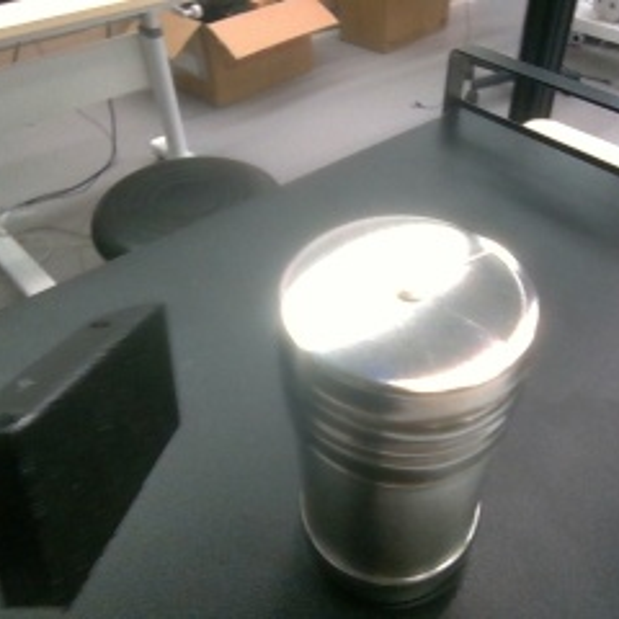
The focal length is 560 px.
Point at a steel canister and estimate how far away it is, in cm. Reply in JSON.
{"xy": [403, 398], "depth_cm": 7.1}
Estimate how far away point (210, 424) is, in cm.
15.8
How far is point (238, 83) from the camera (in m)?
2.13
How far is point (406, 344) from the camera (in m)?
0.07
